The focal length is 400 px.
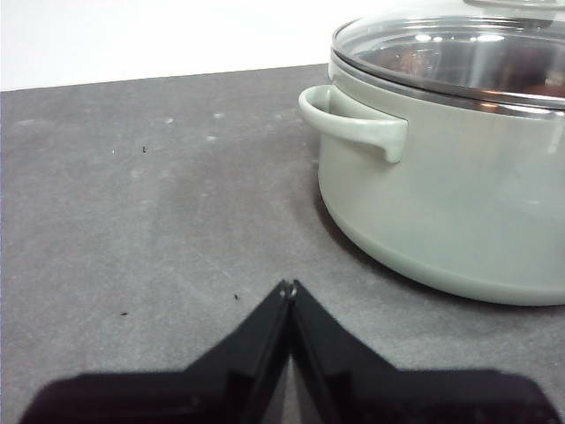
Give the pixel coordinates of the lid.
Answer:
(459, 53)

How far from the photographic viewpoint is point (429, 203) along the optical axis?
219mm

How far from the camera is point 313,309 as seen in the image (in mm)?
108

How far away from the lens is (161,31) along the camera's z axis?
64.9 centimetres

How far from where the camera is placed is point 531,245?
0.21 meters

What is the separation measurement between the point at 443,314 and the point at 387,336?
4.2cm

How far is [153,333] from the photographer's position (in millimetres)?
250

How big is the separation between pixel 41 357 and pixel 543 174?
0.943ft

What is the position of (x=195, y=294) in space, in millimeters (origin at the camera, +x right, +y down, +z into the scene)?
(-64, 56, 276)

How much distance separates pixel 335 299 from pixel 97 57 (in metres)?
0.59

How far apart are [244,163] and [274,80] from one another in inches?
11.25

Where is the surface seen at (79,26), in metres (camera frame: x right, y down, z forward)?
(-0.320, -0.285, 0.615)

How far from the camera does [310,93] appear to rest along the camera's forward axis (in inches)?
9.57

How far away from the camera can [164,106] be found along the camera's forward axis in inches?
22.55

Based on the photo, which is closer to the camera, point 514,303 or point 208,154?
point 514,303

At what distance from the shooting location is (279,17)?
2.239 feet

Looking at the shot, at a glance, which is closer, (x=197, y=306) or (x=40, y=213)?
(x=197, y=306)

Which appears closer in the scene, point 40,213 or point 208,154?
point 40,213
